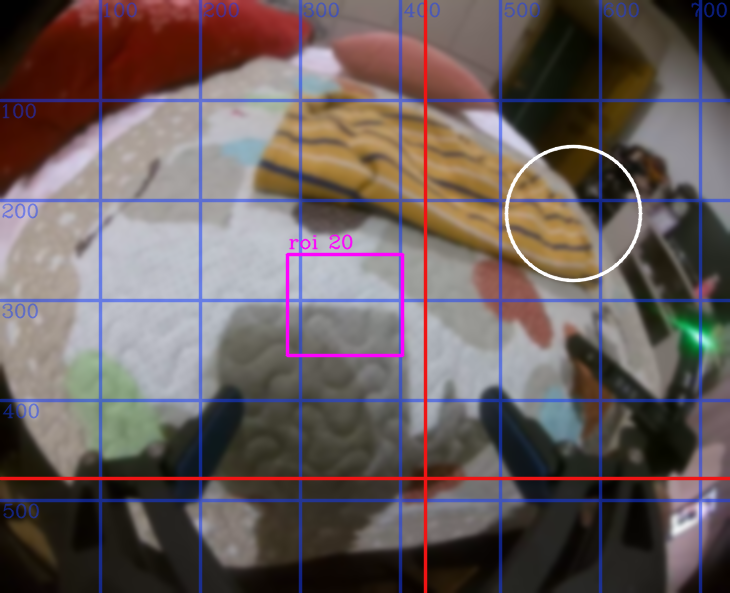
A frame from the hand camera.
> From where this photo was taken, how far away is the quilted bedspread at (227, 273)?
138 mm
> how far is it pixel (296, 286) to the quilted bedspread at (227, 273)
39 mm
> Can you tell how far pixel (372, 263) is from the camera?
179 mm
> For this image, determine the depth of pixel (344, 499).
111 mm
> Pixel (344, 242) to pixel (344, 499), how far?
153 mm
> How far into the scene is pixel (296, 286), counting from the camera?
149 mm
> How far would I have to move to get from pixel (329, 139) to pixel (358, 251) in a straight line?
98 mm
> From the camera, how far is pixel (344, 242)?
183 mm
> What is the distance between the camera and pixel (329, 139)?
192 mm
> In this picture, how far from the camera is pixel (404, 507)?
116 mm
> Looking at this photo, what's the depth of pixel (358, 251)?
182 mm
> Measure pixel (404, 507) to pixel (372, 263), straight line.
146 mm
